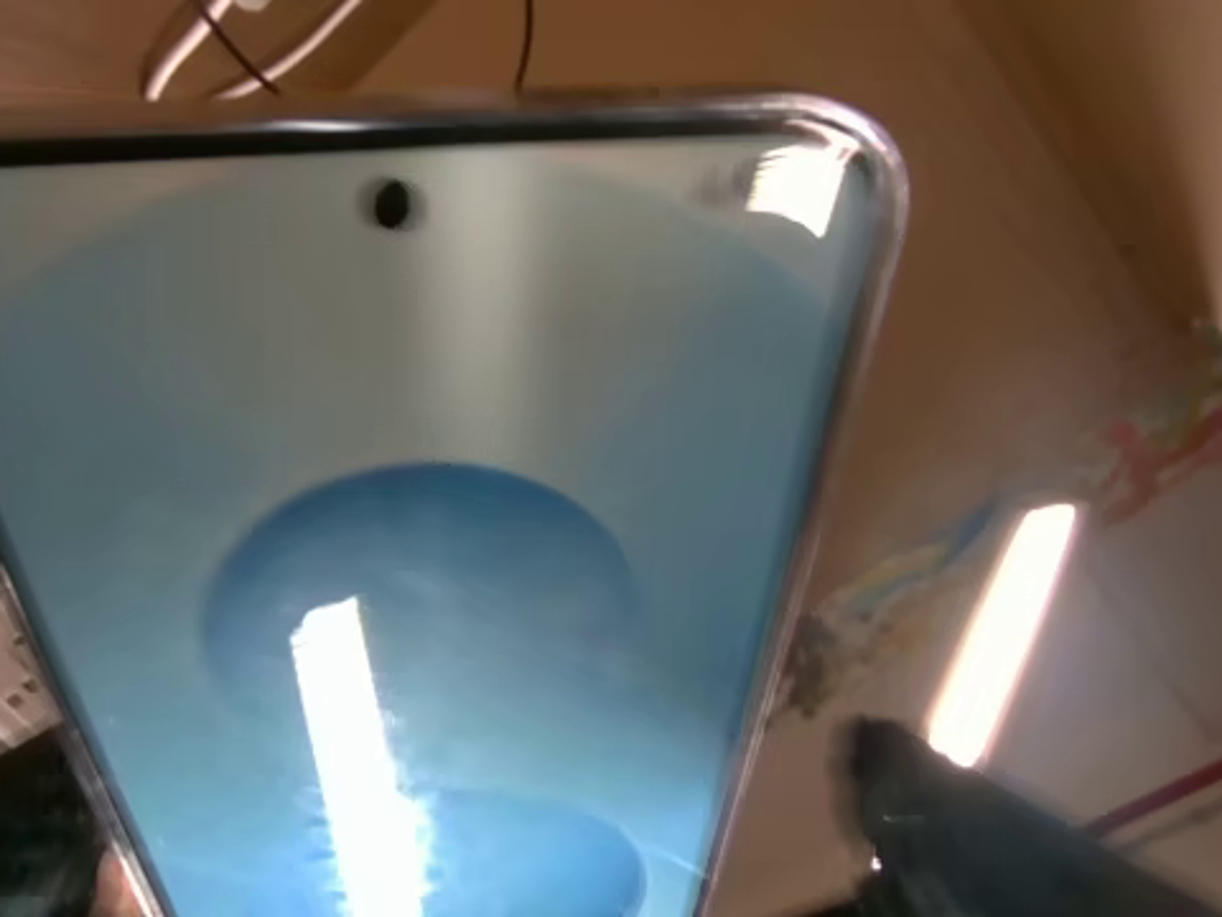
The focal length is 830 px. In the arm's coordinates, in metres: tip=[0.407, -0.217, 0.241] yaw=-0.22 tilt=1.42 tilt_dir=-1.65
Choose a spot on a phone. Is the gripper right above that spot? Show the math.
Phone: at (380, 380)
Going straight down, the gripper lands at: (489, 753)
Offset right in the image ≈ 0.024 m, after correcting for the viewing angle (in raw pixels, the point is left of the landing spot)
Offset up in the image ≈ 0.016 m
Image right, in the arm's axes = (cos(yaw), sin(yaw)) = (cos(-0.22), sin(-0.22)) = (0.976, -0.218)
Image up, in the arm's axes = (-sin(yaw), cos(yaw)) = (0.218, 0.976)
Move = offset right * image right + offset up * image up = 0.024 * (0.976, -0.218) + 0.016 * (0.218, 0.976) = (0.027, 0.010) m
Goal = tip + move = (0.407, -0.217) + (0.027, 0.010) = (0.434, -0.207) m
Distance to move = sqrt(0.027^2 + 0.010^2) = 0.029 m
Lined up (within 0.02 m)? 0.029 >= 0.02, so no
